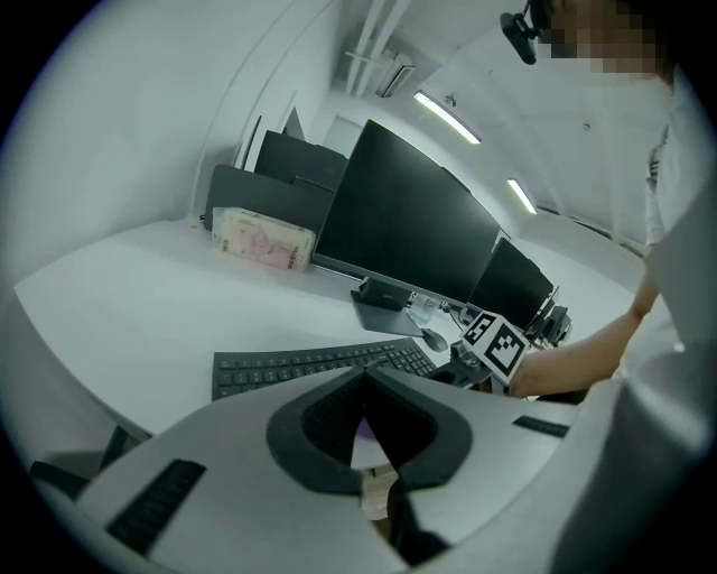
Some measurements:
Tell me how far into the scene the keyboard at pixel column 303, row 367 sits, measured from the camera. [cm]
22.6 centimeters
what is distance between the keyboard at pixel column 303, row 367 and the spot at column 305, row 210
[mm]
488 millimeters
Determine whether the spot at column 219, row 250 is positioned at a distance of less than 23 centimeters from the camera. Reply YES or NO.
NO
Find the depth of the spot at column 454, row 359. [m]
0.237 meters
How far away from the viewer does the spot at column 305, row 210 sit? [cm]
52.6 centimeters
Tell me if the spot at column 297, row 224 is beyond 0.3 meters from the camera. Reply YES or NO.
YES
